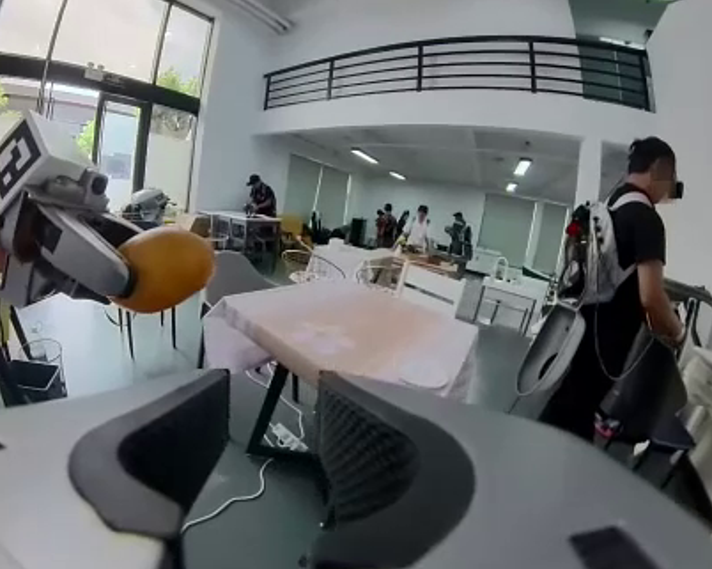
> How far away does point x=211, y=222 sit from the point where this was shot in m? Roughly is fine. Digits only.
3.8
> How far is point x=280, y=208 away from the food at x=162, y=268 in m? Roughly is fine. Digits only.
6.2
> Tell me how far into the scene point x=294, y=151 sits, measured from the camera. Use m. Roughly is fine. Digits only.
5.7
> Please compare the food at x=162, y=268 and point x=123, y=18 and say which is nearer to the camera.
food at x=162, y=268
